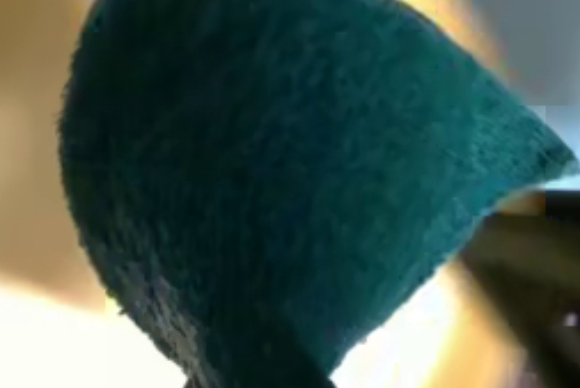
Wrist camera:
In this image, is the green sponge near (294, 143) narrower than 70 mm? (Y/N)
Y

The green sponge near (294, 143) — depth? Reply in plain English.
Depth: 83 mm.

